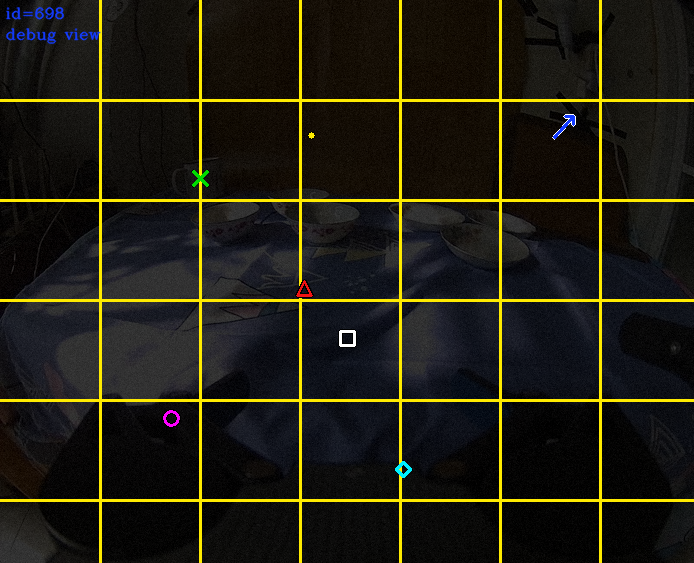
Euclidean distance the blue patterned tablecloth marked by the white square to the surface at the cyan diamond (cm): 18.6
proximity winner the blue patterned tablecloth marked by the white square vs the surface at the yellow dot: blue patterned tablecloth marked by the white square
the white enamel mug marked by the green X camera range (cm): 57.3
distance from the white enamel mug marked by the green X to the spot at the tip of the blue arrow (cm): 82.7
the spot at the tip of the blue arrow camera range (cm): 52.3
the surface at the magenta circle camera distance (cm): 7.5
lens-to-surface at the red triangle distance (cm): 30.9
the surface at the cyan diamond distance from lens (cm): 5.9
